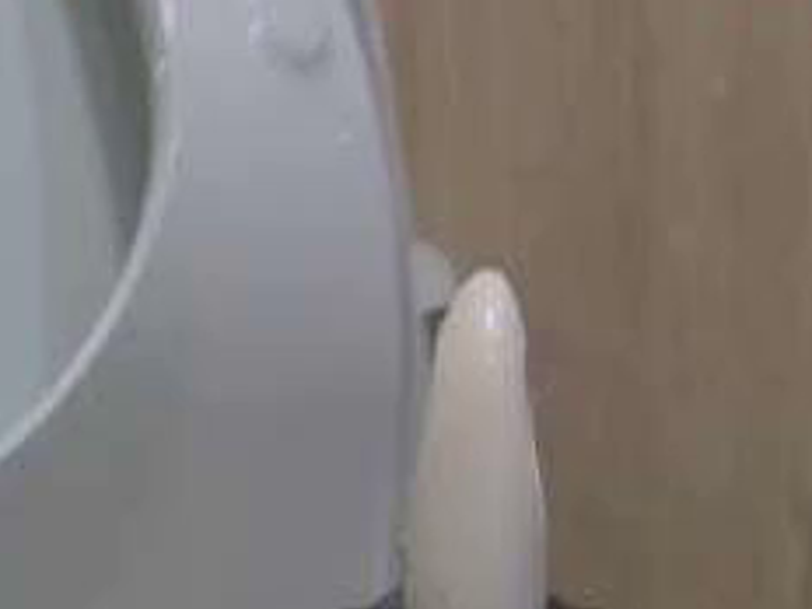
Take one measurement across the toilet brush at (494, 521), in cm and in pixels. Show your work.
Physical span ≈ 2.2 cm
Edge pixels: (411, 521), (547, 521)
Span in pixels = 547 − 411 = 136 px
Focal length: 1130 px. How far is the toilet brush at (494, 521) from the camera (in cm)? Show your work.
Distance from the camera = focal length × physical span ÷ span in pixels = 1130 × 2.2 ÷ 136 = 18.3 cm
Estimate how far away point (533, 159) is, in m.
0.730
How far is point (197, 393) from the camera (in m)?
0.329
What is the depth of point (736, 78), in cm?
62.1
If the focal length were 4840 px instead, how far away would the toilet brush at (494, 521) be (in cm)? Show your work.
Distance from the camera = focal length × physical span ÷ span in pixels = 4840 × 2.2 ÷ 136 = 78.3 cm
